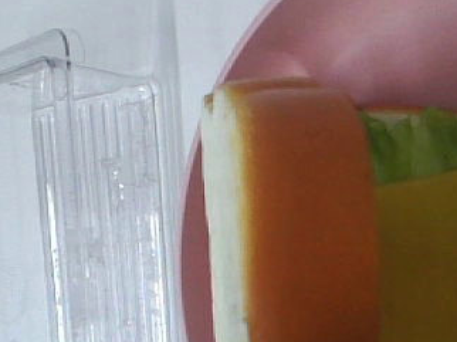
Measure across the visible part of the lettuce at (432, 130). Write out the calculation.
True size ≈ 1.7 cm
Edge pixels: (429, 108), (439, 171)
Size in the image = √((439 − 429)² + (171 − 108)²) = 64 px
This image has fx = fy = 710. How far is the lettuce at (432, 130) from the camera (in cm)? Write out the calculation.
Depth = focal length × true size / size in the image = 710 × 1.7 / 64 = 18.9 cm
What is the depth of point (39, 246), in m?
0.410
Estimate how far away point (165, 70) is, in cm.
31.1
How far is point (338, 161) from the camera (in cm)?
9.5
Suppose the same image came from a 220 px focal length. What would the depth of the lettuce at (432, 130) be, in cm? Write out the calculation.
Depth = focal length × true size / size in the image = 220 × 1.7 / 64 = 5.8 cm
